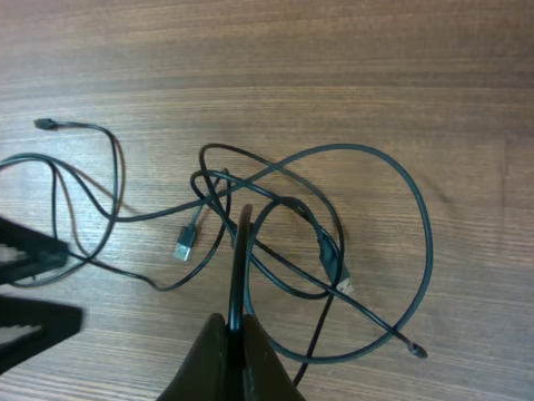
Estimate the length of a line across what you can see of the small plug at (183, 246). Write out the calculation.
True span: about 3.3 cm
Edges: (179, 259), (191, 224)
Apparent span = sqrt((191 - 179)^2 + (259 - 224)^2) = 37 px
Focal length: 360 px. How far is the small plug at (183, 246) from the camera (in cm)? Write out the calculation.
Depth = focal length * true span / apparent span = 360 * 3.3 / 37 = 32.1 cm
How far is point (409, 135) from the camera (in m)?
0.306
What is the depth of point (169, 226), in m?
0.334
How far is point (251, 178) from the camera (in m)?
0.326
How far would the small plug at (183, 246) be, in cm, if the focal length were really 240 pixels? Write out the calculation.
Depth = focal length * true span / apparent span = 240 * 3.3 / 37 = 21.4 cm
